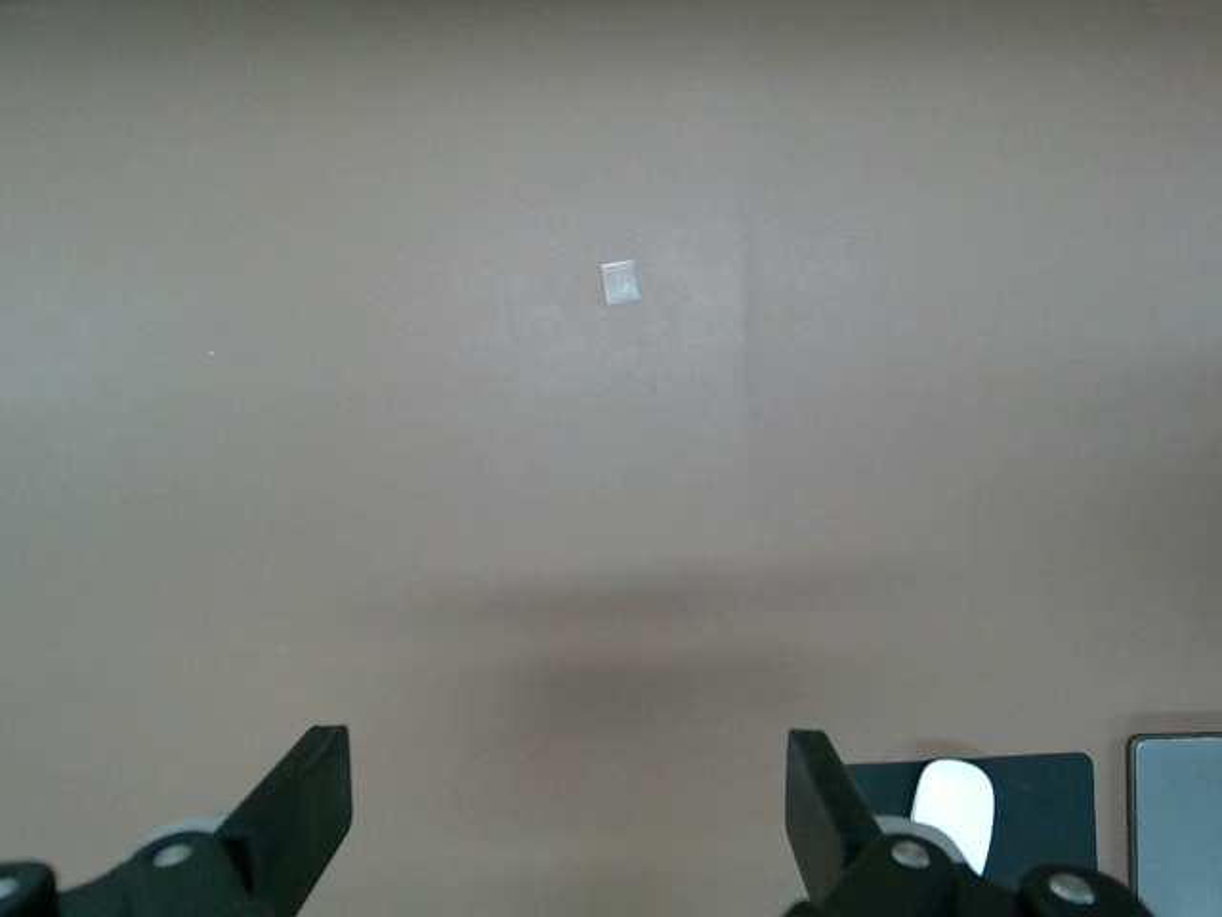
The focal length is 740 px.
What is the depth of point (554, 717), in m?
0.580
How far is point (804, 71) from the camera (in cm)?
53.4
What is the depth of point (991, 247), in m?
0.537
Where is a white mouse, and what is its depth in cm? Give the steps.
Position in the image: (951, 801)
Edges: (913, 806), (991, 821)
Size in the image = √((991 - 913)² + (821 - 806)²) = 79 px
Real size ≈ 6.0 cm
Distance from the camera = focal length × real size / size in the image = 740 × 6.0 / 79 = 56.2 cm
